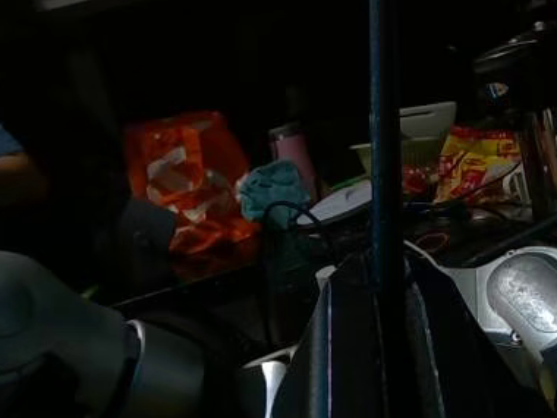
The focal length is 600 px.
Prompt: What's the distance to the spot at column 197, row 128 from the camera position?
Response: 109.3 cm

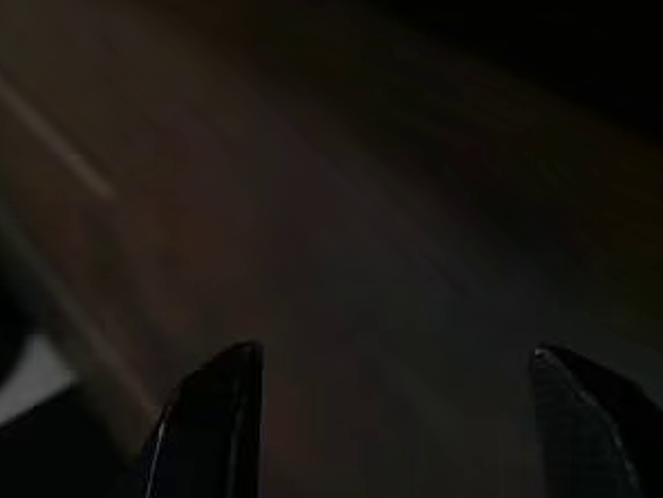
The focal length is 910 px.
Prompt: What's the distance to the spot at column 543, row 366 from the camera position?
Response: 10.7 cm

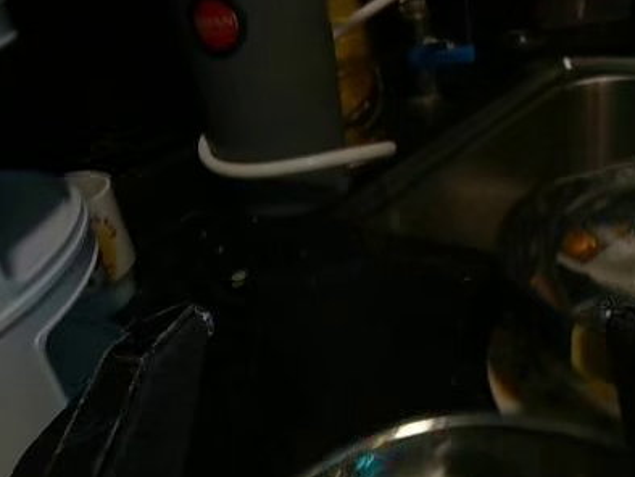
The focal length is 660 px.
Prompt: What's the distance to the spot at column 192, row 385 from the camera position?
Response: 10.1 cm

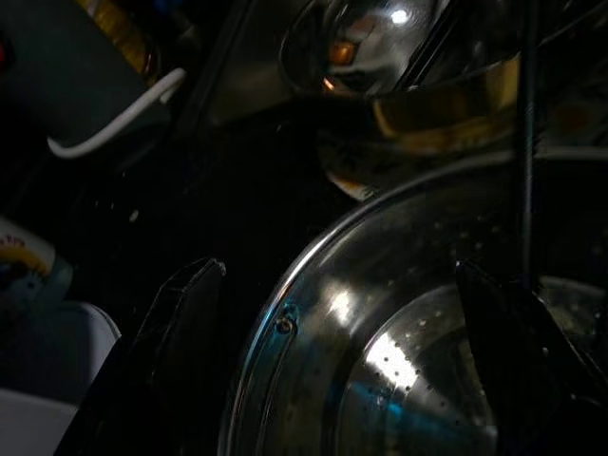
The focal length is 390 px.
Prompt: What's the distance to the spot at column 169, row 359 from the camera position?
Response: 7.0 cm

